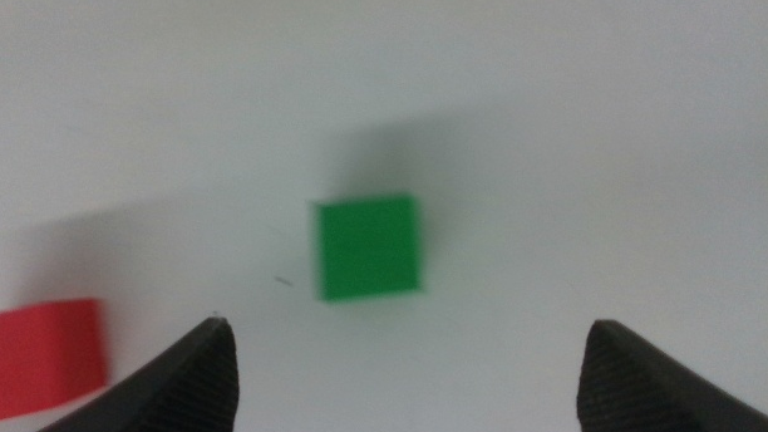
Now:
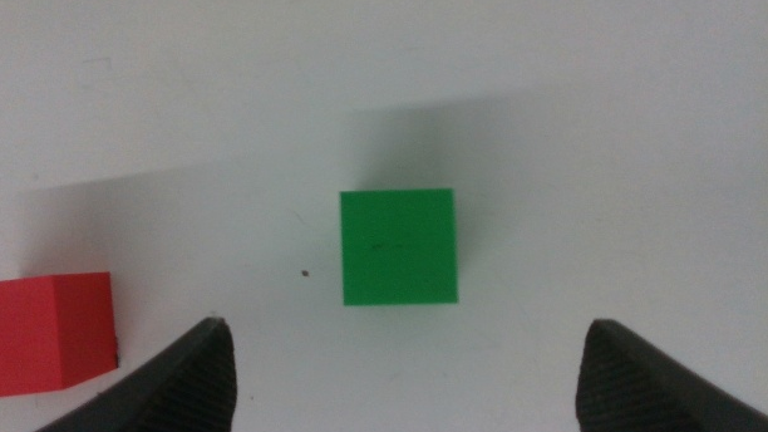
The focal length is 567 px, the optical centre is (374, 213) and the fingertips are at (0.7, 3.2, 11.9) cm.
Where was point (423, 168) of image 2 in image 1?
[388, 179]
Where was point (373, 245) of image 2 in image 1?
[344, 249]
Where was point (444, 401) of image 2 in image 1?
[419, 384]
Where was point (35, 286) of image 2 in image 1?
[28, 314]
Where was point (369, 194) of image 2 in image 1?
[340, 205]
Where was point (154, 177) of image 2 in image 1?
[138, 206]
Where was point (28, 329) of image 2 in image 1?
[24, 353]
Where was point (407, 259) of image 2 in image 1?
[376, 258]
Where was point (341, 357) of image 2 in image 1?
[321, 352]
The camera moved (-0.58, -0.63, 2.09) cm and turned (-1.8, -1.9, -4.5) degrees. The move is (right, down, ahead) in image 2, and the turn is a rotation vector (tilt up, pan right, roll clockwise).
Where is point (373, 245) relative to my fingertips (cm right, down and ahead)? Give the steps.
In image 1: (344, 249)
Lens distortion: small
Without the rotation = (344, 249) rotated by (1.8, 1.9, 4.5) degrees = (361, 229)
Parallax in y = 229 - 245 = -16 px
Pixels from centre = 229 - 213 = 16 px
Depth = (focal length · move down - pixels from centre · move ahead) / parallax = (567 · (-0.63) - 16 · 2.09) / (-16) = (-357.21 - 33.44) / (-16) = -390.65 / (-16) = 24.4 cm
Right of the camera = (x - centre x) · depth / focal length = (373 - 374) · 24.4 / 567 = 0.0 cm
Down from the camera = (y - centre y) · depth / focal length = (245 - 213) · 24.4 / 567 = 1.4 cm
Offset = (right, down, depth) - fingertips = (0.0, 1.4, 24.4) - (0.7, 3.2, 11.9) = (-0.7, -1.8, 12.5) cm
Between the fingers? no
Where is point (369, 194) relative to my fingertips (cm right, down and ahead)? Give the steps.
In image 1: (340, 205)
Lens distortion: small
Without the rotation = (340, 205) rotated by (1.8, 1.9, 4.5) degrees = (360, 185)
Parallax in x = 360 - 369 = -9 px, too small to triangulate
Estimated depth ≈ 24.6 cm
Right of the camera = (x - centre x) · depth / focal length = (369 - 374) · 24.6 / 567 = -0.2 cm
Down from the camera = (y - centre y) · depth / focal length = (194 - 213) · 24.6 / 567 = -0.8 cm
Offset = (right, down, depth) - fingertips = (-0.2, -0.8, 24.6) - (0.7, 3.2, 11.9) = (-0.9, -4.0, 12.7) cm
Between the fingers? no
